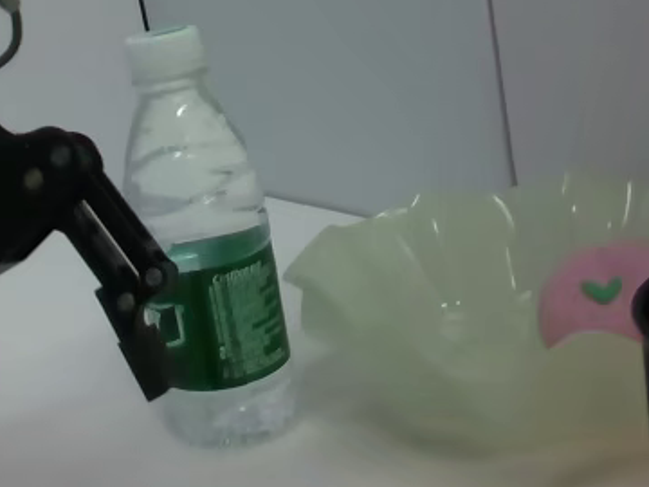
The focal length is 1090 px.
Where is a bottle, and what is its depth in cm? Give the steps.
Location: (191, 181)
Endpoints: (166, 29), (236, 444)
Apparent size = √((236 - 166)² + (444 - 29)²) = 421 px
True size ≈ 17.6 cm
Distance from the camera = focal length × true size / apparent size = 1090 × 17.6 / 421 = 45.6 cm
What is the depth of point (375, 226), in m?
0.553
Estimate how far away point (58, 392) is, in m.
0.554
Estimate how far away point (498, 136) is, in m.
0.619
